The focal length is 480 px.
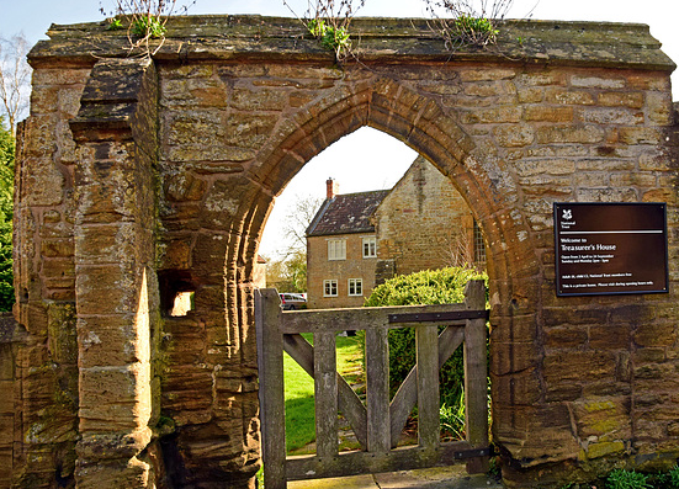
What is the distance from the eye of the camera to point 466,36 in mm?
3955

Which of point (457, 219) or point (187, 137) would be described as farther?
point (457, 219)

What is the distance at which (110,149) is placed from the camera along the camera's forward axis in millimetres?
3172

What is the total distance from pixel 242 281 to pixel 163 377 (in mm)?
918

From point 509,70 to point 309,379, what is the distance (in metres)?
7.40

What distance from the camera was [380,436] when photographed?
406 centimetres

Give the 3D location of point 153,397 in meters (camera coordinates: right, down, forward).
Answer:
(-1.34, 1.10, 3.50)

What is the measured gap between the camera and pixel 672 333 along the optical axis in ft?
13.2

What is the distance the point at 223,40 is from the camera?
12.5 feet

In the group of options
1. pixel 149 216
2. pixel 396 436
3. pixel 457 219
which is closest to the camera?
pixel 149 216

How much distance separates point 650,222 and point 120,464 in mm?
4461

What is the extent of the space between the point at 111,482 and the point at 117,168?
6.65 ft

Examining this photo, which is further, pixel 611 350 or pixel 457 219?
pixel 457 219

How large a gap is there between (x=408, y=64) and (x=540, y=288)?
7.00 feet

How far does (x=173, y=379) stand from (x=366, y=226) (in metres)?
22.1

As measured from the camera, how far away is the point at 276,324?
12.9 ft

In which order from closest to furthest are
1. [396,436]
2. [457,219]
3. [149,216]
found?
[149,216] < [396,436] < [457,219]

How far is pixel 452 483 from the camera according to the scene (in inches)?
160

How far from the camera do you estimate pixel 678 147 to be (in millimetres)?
4092

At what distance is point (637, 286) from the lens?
13.1 ft

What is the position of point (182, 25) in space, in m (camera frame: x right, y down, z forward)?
(-1.29, -1.81, 3.94)

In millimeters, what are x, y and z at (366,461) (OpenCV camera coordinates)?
(227, 1810, 4019)
